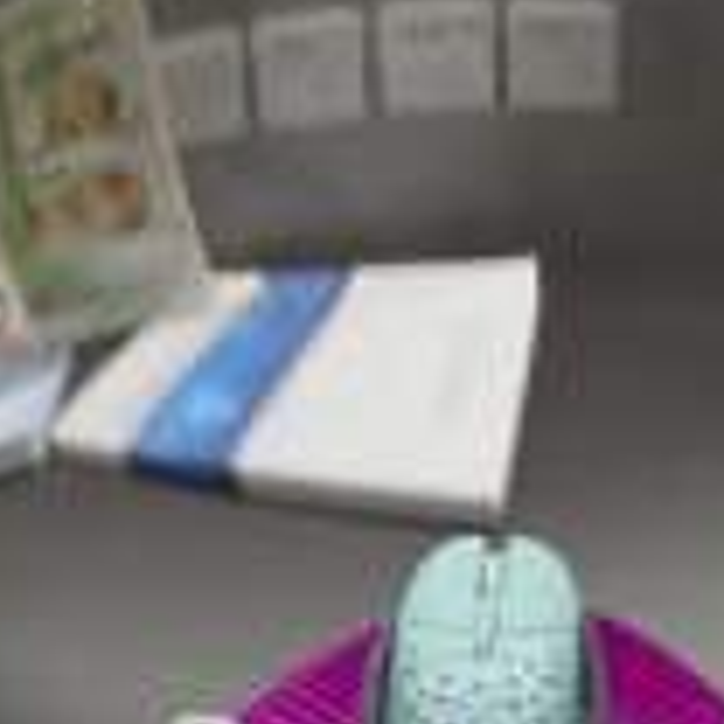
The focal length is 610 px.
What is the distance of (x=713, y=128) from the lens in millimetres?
436

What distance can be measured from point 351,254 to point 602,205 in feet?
0.738

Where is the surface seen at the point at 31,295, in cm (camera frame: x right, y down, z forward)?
(-31.3, -6.4, 50.5)

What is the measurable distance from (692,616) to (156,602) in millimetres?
251

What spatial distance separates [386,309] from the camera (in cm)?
42.9

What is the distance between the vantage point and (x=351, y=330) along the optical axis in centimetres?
41.3

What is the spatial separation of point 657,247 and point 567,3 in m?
0.236

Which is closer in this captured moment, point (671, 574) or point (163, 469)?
point (671, 574)

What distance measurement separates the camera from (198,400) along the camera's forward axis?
0.372 metres

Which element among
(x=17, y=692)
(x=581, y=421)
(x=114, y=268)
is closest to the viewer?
(x=17, y=692)

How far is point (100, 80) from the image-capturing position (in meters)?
0.397

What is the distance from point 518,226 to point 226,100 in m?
0.276

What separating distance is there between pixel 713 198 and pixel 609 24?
0.186 metres

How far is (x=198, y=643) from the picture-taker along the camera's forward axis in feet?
0.823

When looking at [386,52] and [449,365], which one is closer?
[449,365]

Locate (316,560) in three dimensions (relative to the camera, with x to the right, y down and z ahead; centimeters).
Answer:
(-2.4, 9.5, 28.5)

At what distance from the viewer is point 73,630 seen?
262 millimetres

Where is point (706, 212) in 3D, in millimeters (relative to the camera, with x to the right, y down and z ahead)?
(305, -142, 477)

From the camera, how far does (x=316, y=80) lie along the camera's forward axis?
18.09 inches

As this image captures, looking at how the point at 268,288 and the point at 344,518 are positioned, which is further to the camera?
the point at 268,288

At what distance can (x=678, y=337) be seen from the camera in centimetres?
39.9

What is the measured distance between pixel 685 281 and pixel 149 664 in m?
0.489

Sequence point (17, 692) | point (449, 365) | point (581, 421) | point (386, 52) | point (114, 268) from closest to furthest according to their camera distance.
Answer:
point (17, 692) < point (581, 421) < point (449, 365) < point (386, 52) < point (114, 268)
